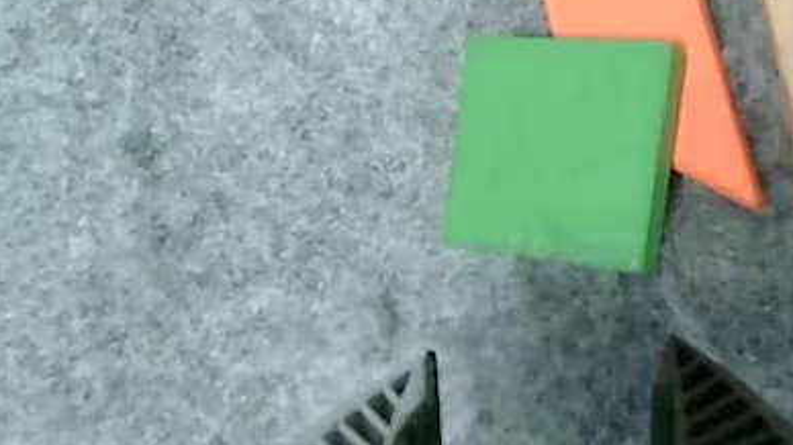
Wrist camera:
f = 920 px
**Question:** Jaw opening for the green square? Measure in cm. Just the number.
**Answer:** 3.4

